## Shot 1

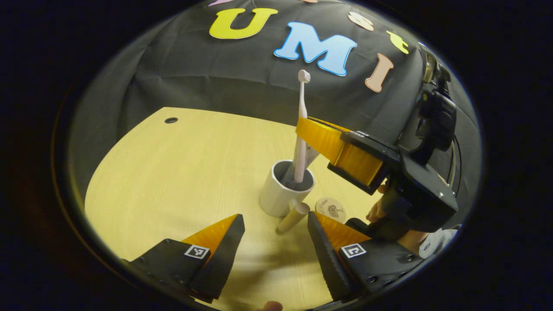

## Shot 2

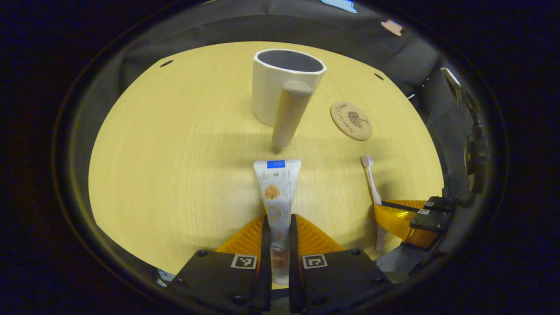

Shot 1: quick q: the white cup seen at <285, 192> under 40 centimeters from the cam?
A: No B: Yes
B

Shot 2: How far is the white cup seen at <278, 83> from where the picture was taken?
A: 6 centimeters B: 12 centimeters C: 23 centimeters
B

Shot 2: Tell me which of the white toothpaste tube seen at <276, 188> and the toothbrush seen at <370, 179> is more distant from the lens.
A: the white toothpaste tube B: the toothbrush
B

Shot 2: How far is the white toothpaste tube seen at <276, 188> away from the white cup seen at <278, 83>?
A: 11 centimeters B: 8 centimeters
A

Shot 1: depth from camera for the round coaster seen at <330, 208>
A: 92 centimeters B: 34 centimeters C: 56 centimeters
B

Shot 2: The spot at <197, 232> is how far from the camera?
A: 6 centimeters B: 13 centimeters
B

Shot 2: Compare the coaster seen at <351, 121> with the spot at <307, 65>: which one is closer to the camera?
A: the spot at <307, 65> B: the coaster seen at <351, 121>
A

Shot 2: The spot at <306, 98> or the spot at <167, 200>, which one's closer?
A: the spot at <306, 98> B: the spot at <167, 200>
A

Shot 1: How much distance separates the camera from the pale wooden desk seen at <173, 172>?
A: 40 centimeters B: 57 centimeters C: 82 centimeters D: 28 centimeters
D

